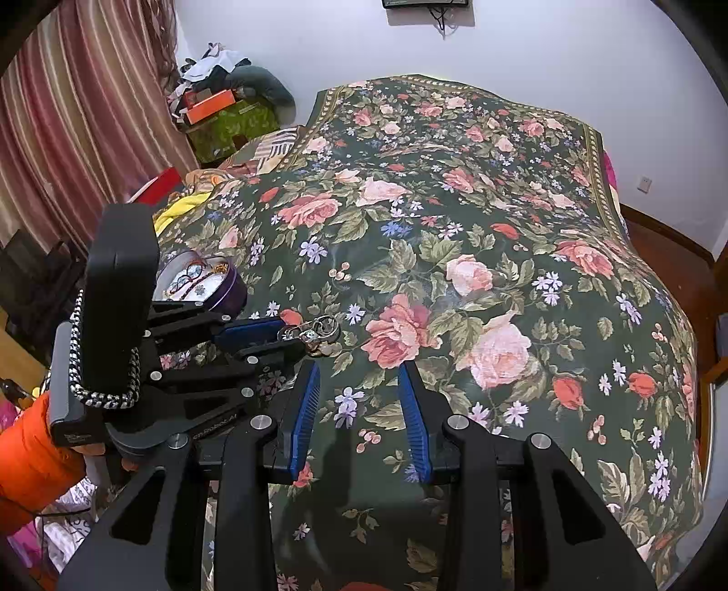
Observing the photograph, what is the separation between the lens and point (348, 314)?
0.209 meters

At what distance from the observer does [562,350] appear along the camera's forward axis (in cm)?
12.1

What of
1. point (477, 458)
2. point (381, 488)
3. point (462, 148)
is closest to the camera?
point (477, 458)

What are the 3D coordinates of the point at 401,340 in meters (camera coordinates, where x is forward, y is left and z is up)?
(0.183, -0.031, -0.026)

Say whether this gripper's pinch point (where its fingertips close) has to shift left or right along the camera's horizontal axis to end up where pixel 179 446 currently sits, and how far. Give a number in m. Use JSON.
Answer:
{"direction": "left", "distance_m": 0.052}

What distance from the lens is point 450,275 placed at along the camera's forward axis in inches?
7.47

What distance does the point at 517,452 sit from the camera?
0.209 ft

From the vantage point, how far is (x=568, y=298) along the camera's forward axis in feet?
0.460

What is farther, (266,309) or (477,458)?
(266,309)

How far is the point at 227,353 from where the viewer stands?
0.210m

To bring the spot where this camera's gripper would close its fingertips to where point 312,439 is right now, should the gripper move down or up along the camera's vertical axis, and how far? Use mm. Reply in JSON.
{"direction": "down", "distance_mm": 48}

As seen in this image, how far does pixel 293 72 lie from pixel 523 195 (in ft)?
5.220

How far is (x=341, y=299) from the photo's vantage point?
21.3cm

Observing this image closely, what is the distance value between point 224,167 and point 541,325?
1242mm

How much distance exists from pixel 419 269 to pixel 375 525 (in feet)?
0.549

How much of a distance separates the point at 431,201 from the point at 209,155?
174.7cm

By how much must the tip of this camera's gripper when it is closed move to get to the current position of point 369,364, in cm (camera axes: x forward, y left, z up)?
(5.1, -0.9, -0.5)

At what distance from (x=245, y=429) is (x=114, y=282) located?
0.063 metres

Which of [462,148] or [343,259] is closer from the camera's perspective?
[343,259]

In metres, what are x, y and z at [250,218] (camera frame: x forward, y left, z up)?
(0.304, 0.122, 0.096)

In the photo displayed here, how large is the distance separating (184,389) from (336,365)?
0.102 metres

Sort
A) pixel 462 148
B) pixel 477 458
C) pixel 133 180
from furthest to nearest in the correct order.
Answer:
pixel 133 180
pixel 462 148
pixel 477 458

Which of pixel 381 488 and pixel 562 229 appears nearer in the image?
pixel 381 488

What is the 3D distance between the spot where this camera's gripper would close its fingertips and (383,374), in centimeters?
4.6

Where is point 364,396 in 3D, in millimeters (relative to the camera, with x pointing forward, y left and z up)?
(164, -6, -58)

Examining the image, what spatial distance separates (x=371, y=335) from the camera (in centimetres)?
19.6

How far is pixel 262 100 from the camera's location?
52.79 inches
